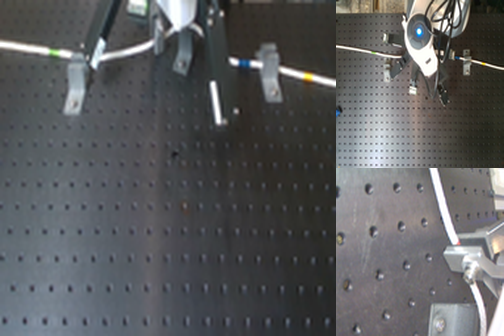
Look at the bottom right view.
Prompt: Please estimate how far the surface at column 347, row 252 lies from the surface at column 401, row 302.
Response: That's roughly 5.3 centimetres.

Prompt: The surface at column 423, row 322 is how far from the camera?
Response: I'd say 13.6 centimetres.

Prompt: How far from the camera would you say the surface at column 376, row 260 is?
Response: It's roughly 11.0 centimetres from the lens.

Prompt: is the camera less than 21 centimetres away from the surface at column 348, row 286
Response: yes

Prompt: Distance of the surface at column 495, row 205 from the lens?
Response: It's 27.2 centimetres away.

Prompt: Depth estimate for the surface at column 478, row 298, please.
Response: 15.3 centimetres or so.

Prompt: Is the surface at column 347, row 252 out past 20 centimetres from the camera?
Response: no

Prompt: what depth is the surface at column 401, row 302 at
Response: It's 12.3 centimetres away.

